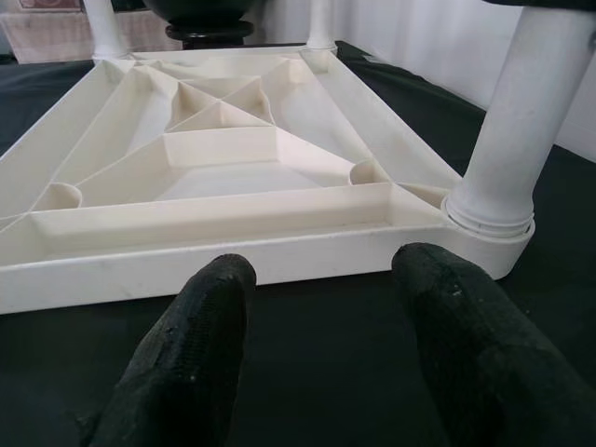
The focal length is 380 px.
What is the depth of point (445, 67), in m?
0.59
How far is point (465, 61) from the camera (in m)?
0.55
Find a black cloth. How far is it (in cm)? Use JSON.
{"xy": [330, 356], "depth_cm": 17.9}
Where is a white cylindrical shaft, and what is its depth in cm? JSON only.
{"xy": [551, 50], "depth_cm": 15.6}
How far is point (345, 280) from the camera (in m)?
0.22
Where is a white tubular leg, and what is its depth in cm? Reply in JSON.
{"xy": [110, 47], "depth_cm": 49.3}
